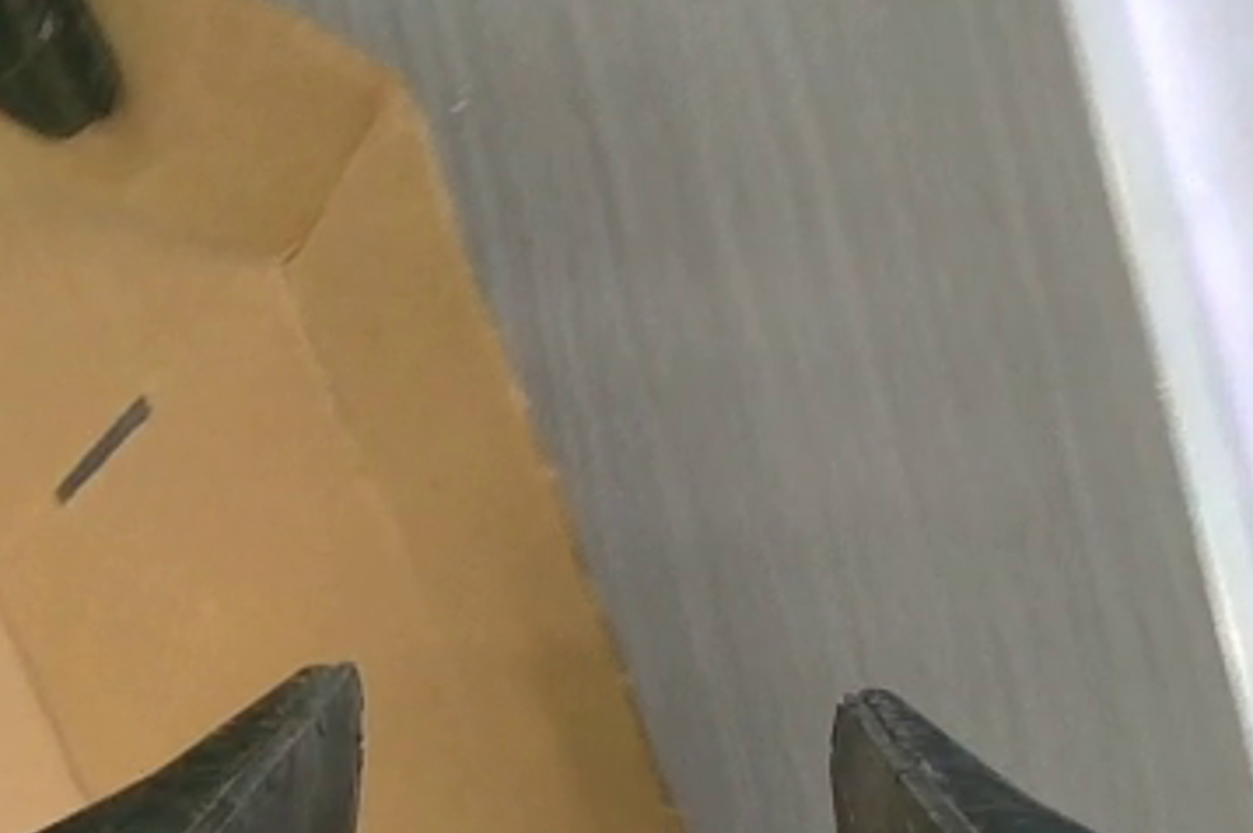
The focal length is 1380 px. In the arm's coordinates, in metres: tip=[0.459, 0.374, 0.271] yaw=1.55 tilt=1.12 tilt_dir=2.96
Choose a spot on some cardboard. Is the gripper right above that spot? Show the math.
Cardboard: pixel (187, 348)
Spot straight below the gripper: (477, 740)
Offset right in the image ≈ -0.044 m
Offset up in the image ≈ 0.067 m
Image right, in the arm's axes = (cos(yaw), sin(yaw)) = (cos(1.55), sin(1.55)) = (0.021, 1.000)
Image up, in the arm's axes = (-sin(yaw), cos(yaw)) = (-1.000, 0.021)
Move = offset right · image right + offset up · image up = -0.044 · (0.021, 1.000) + 0.067 · (-1.000, 0.021) = (-0.068, -0.043) m
Target = tip + move = (0.459, 0.374) + (-0.068, -0.043) = (0.391, 0.331) m
Distance to move = √((-0.068)² + (-0.043)²) = 0.080 m
Lined up (within 0.02 m)? 0.080 ≥ 0.02, so no
